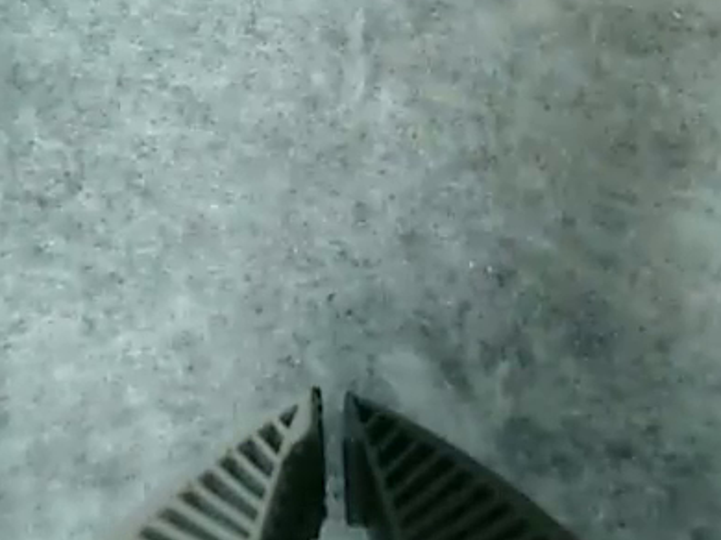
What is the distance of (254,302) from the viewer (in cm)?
13.2

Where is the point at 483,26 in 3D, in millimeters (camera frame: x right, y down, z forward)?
(20, -40, 136)

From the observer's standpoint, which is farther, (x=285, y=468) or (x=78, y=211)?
(x=78, y=211)

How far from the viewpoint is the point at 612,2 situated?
0.135 meters

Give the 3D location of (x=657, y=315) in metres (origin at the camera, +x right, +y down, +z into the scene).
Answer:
(0.046, 0.007, 0.127)

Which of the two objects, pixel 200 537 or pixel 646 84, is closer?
pixel 200 537

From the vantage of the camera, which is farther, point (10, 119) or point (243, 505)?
point (10, 119)

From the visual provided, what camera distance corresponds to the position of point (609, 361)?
126 mm

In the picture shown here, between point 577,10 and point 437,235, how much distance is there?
4.4 cm

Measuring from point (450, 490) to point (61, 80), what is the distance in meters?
0.092

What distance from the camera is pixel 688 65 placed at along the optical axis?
5.21 inches

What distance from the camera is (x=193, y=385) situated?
0.428 feet

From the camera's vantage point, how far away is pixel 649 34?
0.438 ft

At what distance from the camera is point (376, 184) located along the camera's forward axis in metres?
0.133

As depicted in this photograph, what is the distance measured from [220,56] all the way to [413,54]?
0.103ft

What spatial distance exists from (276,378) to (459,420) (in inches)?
1.14

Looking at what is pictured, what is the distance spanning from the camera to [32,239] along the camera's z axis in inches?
5.35

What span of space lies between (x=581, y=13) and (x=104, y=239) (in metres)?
0.085

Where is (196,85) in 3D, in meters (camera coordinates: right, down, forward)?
(-0.027, -0.030, 0.138)

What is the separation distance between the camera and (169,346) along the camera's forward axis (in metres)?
0.132

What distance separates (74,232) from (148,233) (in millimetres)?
12
